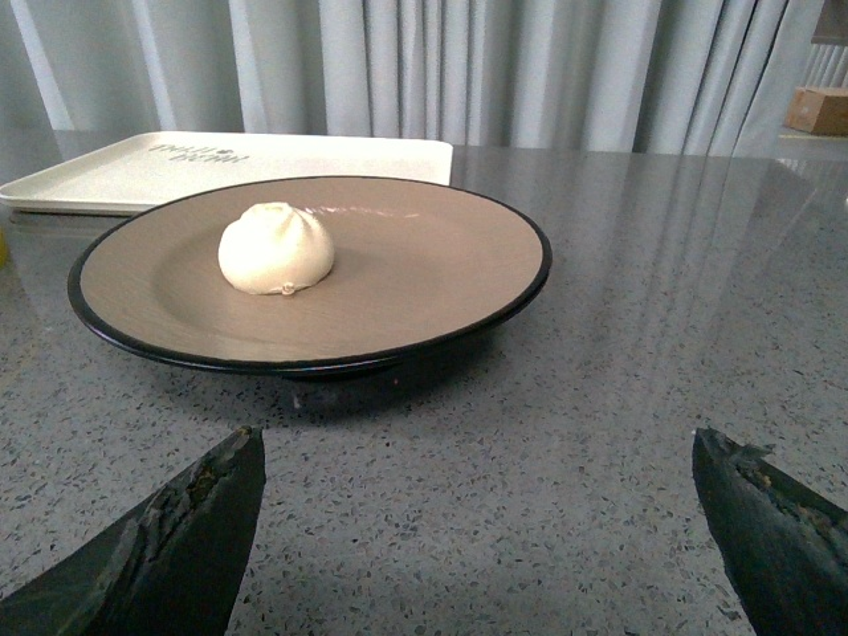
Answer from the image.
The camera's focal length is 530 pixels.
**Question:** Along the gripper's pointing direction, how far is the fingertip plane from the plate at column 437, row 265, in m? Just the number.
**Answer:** 0.19

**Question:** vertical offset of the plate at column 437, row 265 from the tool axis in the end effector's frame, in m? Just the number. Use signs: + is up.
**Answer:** -0.05

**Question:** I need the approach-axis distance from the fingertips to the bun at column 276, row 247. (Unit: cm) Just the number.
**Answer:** 16

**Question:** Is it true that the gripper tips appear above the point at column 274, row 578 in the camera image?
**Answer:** yes

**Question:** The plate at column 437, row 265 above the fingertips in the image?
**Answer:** yes

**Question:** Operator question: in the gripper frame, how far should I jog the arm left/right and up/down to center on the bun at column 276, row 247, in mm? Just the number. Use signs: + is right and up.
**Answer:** -78, -23

